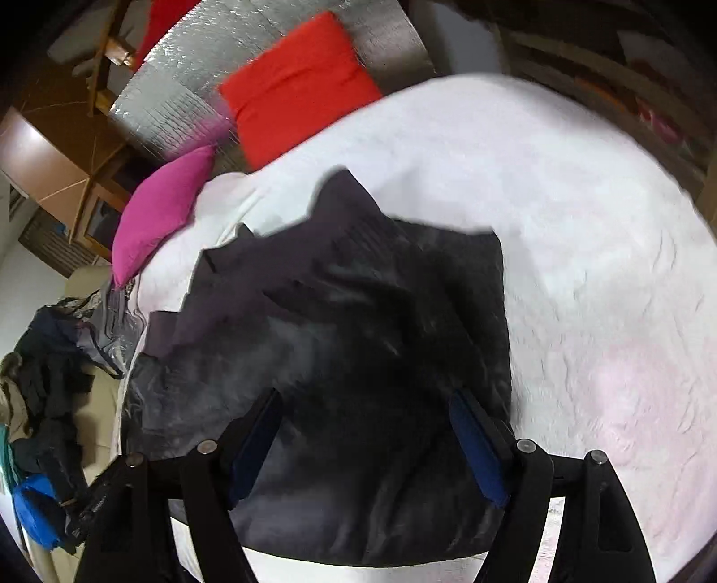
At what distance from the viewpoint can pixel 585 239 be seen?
0.146 m

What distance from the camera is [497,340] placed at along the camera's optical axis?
5.84 inches

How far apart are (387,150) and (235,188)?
41.0 cm

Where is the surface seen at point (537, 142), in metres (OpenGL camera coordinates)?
(0.180, 0.180, -0.200)

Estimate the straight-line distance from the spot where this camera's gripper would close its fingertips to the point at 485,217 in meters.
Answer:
0.167

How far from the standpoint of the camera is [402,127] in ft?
1.096

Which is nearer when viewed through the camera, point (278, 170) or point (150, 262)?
point (278, 170)

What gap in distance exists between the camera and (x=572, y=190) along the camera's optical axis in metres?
0.163

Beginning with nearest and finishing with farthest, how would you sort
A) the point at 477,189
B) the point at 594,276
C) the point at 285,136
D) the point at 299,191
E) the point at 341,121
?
the point at 594,276 → the point at 477,189 → the point at 299,191 → the point at 341,121 → the point at 285,136

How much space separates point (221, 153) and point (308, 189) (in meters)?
0.713

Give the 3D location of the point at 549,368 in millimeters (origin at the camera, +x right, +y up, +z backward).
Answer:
(110, -31, -134)

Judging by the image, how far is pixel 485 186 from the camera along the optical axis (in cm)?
21.0

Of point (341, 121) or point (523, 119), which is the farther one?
point (341, 121)

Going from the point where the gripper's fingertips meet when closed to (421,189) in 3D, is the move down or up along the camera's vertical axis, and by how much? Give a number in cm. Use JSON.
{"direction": "up", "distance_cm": 16.1}

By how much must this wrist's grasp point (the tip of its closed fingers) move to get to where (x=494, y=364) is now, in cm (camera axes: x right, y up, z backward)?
(7.4, 0.9, -1.5)

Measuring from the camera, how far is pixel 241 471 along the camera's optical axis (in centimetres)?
6.7

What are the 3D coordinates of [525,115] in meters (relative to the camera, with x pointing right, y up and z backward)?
(0.198, 0.246, -0.224)

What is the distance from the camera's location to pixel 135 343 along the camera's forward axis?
24.47 inches

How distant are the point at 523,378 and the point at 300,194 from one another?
1.247ft

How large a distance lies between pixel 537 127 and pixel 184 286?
70.8cm

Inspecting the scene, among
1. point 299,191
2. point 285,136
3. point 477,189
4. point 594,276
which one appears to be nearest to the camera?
point 594,276

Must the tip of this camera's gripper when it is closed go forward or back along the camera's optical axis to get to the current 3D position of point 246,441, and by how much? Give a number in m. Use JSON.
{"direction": "back", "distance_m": 0.054}

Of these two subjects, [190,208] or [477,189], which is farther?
[190,208]

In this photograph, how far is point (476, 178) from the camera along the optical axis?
21.9 cm

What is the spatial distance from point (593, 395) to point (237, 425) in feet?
0.582

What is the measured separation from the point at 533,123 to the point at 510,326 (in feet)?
0.840

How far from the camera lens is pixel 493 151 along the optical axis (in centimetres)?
22.3
